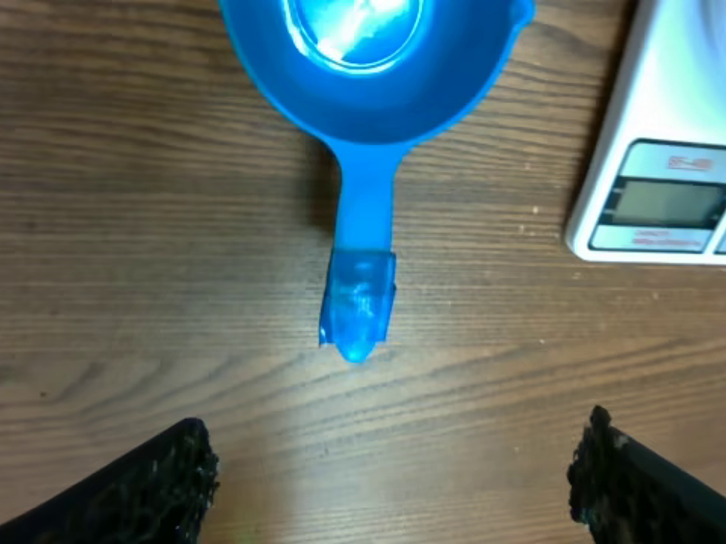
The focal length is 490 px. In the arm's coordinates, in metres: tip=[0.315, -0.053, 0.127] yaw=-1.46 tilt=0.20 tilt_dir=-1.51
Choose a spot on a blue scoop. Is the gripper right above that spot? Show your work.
Blue scoop: pixel (374, 68)
Going straight down, the gripper lands at: (351, 258)
Error right in the picture ≈ 0.015 m
Error up in the picture ≈ 0.059 m
Picture right, in the arm's axes = (cos(yaw), sin(yaw)) = (cos(-1.46), sin(-1.46)) = (0.111, -0.994)
Picture up, in the arm's axes = (-sin(yaw), cos(yaw)) = (0.994, 0.111)
Move = error right × picture right + error up × picture up = 0.015 × (0.111, -0.994) + 0.059 × (0.994, 0.111) = (0.060, -0.008) m
Target = tip + move = (0.315, -0.053) + (0.060, -0.008) = (0.375, -0.061) m
Distance to move = √(0.060² + (-0.008)²) = 0.061 m
Lined up (within 0.02 m)? 0.061 ≥ 0.02, so no
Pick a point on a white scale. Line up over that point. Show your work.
White scale: pixel (720, 189)
Going straight down, the gripper lands at: (351, 258)
Error right in the picture ≈ 0.175 m
Error up in the picture ≈ 0.007 m
Picture right, in the arm's axes = (cos(yaw), sin(yaw)) = (cos(-1.46), sin(-1.46)) = (0.111, -0.994)
Picture up, in the arm's axes = (-sin(yaw), cos(yaw)) = (0.994, 0.111)
Move = error right × picture right + error up × picture up = 0.175 × (0.111, -0.994) + 0.007 × (0.994, 0.111) = (0.026, -0.173) m
Target = tip + move = (0.315, -0.053) + (0.026, -0.173) = (0.341, -0.226) m
Distance to move = √(0.026² + (-0.173)²) = 0.175 m
Lined up already (within 0.02 m)? 0.175 ≥ 0.02, so no
